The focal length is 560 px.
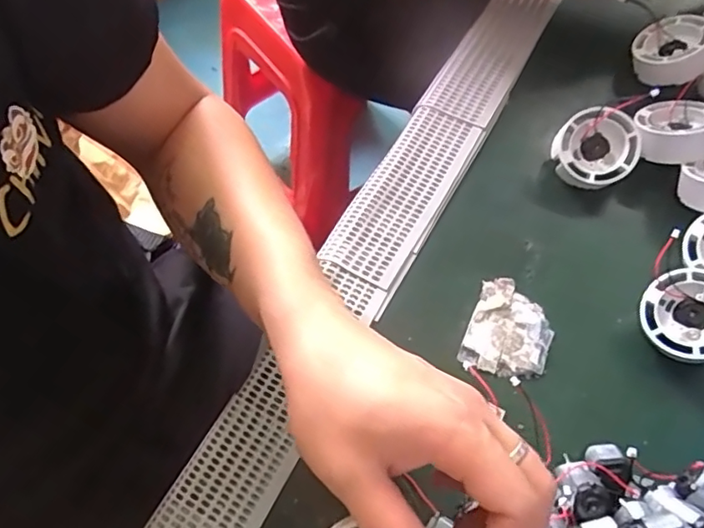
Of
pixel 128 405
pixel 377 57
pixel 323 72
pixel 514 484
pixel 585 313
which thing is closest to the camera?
pixel 514 484

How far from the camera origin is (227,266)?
0.32 meters

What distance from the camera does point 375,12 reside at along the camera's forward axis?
2.160 feet

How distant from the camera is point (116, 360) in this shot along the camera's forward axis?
42.8cm

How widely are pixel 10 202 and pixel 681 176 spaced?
1.362ft

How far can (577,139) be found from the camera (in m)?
0.42

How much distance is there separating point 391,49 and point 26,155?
50.1 cm

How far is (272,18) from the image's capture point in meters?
0.84

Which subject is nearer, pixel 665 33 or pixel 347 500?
pixel 347 500

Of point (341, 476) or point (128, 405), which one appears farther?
point (128, 405)

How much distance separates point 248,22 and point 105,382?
668 mm

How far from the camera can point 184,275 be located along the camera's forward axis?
0.51m

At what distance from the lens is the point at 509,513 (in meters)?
0.22

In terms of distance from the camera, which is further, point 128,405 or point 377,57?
point 377,57

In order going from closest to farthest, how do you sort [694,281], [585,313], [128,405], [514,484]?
[514,484], [694,281], [585,313], [128,405]

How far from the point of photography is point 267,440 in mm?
345

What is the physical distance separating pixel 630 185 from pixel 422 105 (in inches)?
6.61

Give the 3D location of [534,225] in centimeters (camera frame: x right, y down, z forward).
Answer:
(13.2, -2.8, 41.5)

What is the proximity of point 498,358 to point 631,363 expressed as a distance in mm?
86

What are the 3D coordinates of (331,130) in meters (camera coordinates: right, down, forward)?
(-0.037, -0.228, 0.959)

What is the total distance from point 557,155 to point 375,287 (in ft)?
0.55

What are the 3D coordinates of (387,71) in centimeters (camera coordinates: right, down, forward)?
(4.3, -23.5, 68.8)

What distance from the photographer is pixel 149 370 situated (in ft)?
1.45
